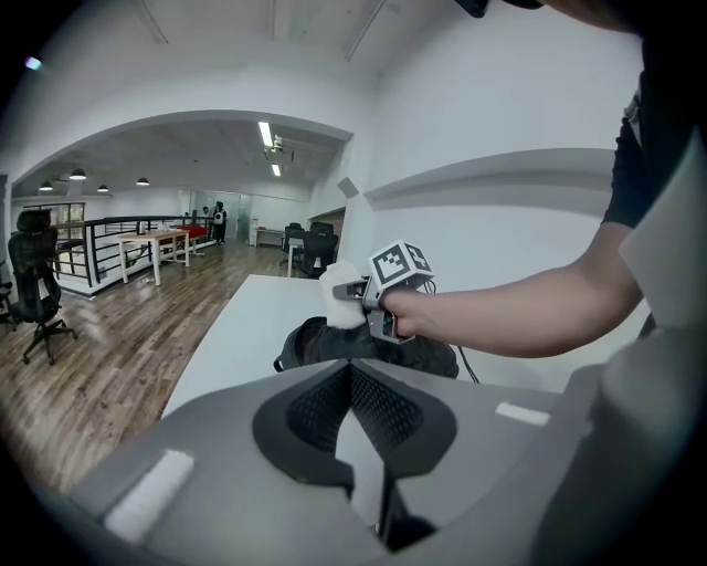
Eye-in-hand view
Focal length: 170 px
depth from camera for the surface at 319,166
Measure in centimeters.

456.4 cm.

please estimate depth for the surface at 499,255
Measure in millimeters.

561 mm.

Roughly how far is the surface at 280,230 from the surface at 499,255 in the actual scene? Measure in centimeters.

571.0 cm.

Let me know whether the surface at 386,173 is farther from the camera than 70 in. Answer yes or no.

No.

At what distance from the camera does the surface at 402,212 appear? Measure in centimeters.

121.3 cm.

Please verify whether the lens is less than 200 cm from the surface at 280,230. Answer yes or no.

No.

